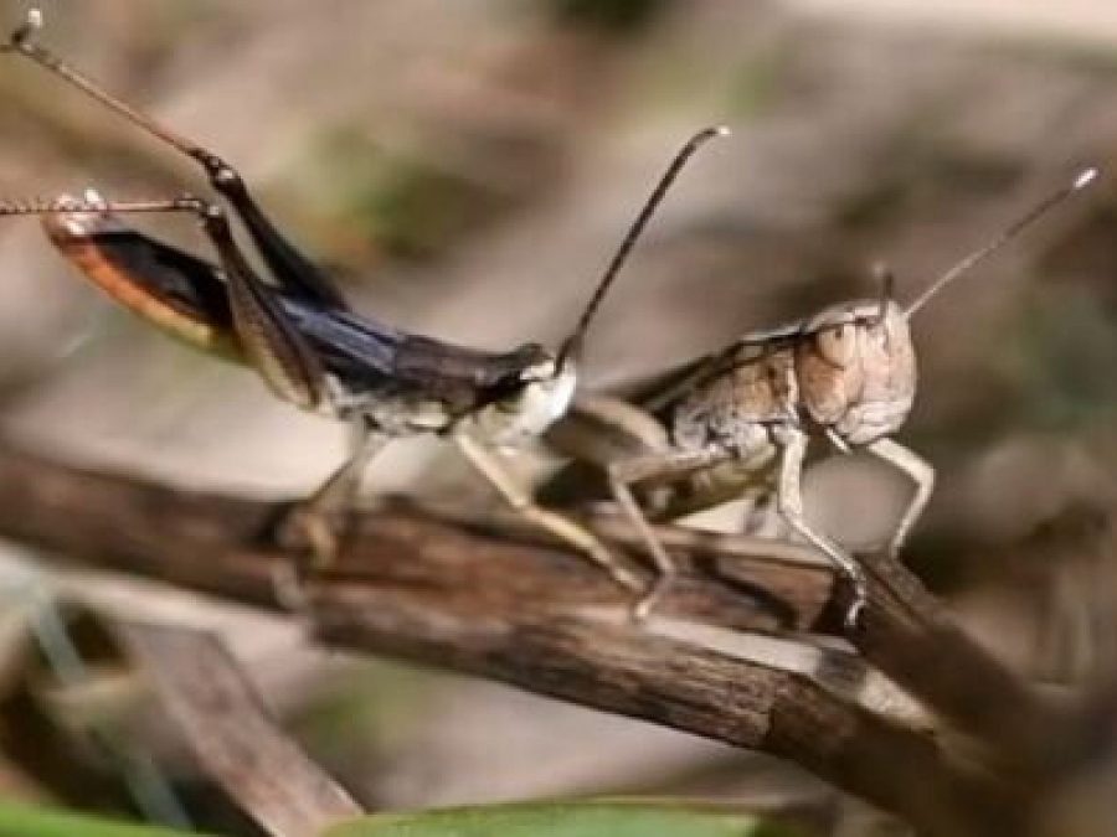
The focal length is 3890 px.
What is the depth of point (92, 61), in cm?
15.8
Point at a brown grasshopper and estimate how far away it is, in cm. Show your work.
Location: (768, 418)
Edges: (541, 492), (1092, 176)
Apparent span = √((1092 − 541)² + (492 − 176)²) = 635 px
Actual span ≈ 2.0 cm
Distance from the camera = focal length × actual span ÷ apparent span = 3890 × 2.0 ÷ 635 = 12.3 cm
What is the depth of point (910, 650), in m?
0.10
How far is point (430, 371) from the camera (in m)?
0.13
